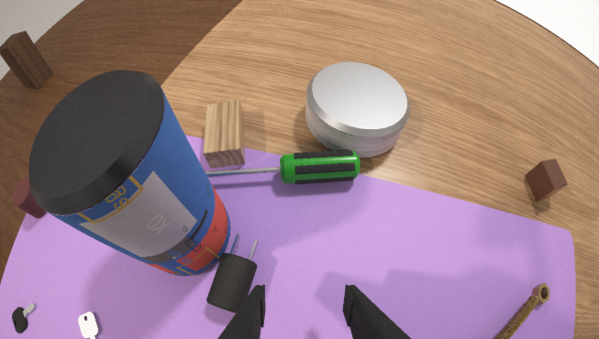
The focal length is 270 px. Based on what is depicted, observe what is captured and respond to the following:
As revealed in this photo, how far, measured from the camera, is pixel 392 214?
0.622 feet

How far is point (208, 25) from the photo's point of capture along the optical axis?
75.21 inches

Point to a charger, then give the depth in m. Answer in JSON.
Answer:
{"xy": [232, 278], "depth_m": 0.145}

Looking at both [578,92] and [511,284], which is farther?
[578,92]

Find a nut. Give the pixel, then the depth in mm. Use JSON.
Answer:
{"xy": [543, 293], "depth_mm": 148}

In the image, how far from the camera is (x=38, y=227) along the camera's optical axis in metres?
0.171

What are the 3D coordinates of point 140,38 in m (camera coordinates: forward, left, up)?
(1.882, 1.358, 1.158)

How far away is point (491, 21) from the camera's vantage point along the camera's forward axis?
15.32 inches

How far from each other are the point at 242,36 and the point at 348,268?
28.5 cm

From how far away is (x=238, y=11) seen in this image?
34.0 centimetres

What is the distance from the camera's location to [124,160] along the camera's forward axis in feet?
0.224

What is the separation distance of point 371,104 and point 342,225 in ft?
0.303

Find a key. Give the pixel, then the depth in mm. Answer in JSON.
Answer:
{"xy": [91, 332], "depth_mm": 131}

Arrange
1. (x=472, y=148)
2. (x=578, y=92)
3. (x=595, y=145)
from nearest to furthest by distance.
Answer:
1. (x=472, y=148)
2. (x=595, y=145)
3. (x=578, y=92)

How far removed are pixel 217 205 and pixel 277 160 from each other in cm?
7.4

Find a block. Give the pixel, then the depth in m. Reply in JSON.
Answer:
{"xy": [224, 135], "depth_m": 0.196}

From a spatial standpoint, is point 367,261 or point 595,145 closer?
point 367,261

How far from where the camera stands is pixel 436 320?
15.0 cm

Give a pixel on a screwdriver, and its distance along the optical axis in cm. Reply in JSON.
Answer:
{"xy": [308, 168], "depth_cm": 18.3}

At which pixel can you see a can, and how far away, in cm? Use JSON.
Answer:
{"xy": [128, 175], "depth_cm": 6.9}

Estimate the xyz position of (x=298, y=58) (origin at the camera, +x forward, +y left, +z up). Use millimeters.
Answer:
(279, 0, 121)

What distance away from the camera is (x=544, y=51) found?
366 mm

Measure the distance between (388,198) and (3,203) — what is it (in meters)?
2.317
